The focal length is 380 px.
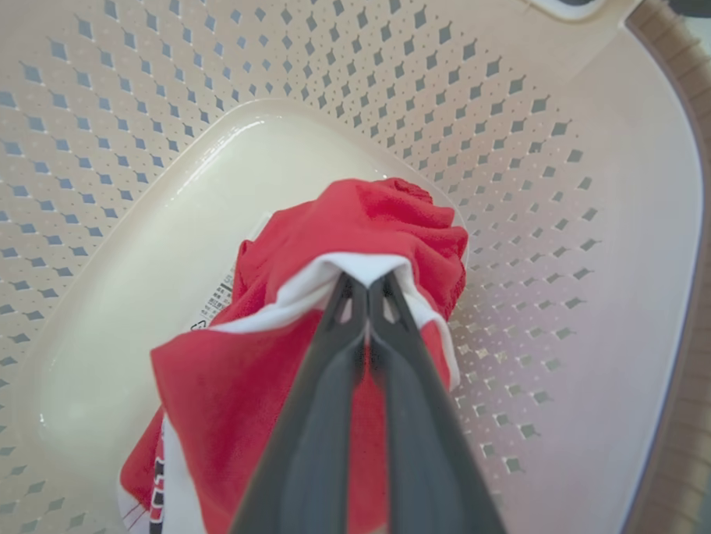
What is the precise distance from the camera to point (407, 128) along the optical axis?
21.1cm

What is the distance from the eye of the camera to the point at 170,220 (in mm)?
207

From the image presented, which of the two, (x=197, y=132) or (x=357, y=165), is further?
(x=357, y=165)

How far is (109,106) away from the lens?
15.0cm

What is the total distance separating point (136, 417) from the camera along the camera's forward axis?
19.2 cm

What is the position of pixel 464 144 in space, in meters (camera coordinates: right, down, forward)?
(0.057, -0.065, 0.198)

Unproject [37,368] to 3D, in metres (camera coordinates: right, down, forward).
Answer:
(-0.144, 0.046, 0.168)

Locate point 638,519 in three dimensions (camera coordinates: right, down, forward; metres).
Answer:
(0.071, 0.063, 0.093)

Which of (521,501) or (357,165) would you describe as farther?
(357,165)

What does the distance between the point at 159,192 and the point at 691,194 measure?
228mm

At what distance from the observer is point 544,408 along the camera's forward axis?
0.139 metres

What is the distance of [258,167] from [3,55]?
0.131 metres

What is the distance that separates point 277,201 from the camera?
0.224 meters

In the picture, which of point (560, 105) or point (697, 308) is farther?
point (560, 105)

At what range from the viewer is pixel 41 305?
0.162m

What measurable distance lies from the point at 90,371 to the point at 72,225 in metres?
0.075

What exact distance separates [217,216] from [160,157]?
4.4 centimetres

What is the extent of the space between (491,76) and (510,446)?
15.3 centimetres

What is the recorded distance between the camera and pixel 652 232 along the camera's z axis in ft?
0.413

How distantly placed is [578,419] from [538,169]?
0.108 meters

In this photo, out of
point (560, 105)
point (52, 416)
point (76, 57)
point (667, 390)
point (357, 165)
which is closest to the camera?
point (667, 390)

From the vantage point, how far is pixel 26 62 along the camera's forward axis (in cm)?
11.3

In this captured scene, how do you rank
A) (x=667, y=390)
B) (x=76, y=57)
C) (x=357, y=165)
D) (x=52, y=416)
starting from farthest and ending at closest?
(x=357, y=165), (x=52, y=416), (x=76, y=57), (x=667, y=390)
